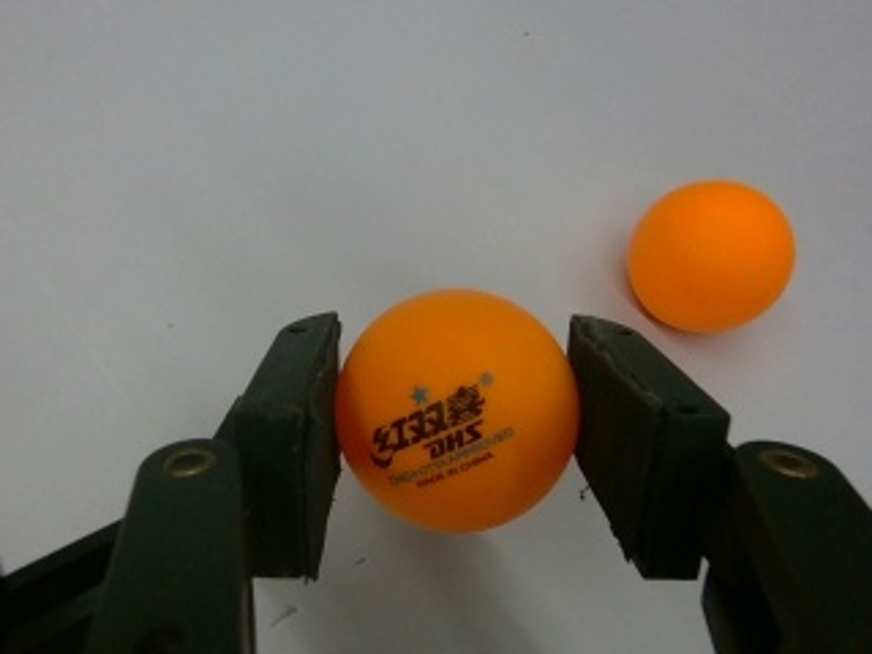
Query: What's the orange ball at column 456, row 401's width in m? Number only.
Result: 0.031
